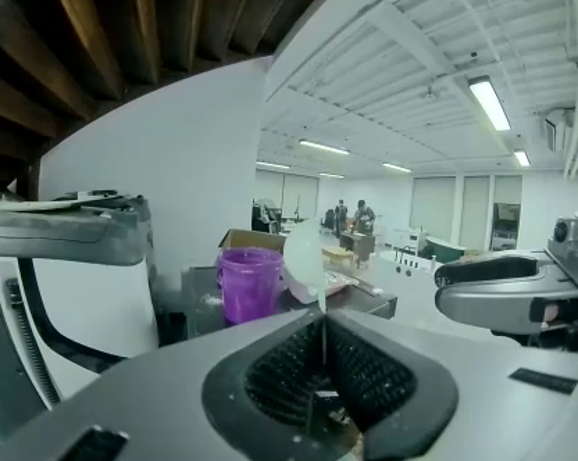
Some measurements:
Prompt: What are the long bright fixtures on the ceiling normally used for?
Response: Lighting the room

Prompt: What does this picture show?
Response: A wide-angle view from a gripper in a white-walled workspace shows a purple bucket and a cardboard box on a dark surface, with people in the background.

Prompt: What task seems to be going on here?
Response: The gripper seems to be handling a pale, translucent item near a purple bucket.

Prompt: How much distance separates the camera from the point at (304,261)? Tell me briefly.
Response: Roughly 0.13 metres.

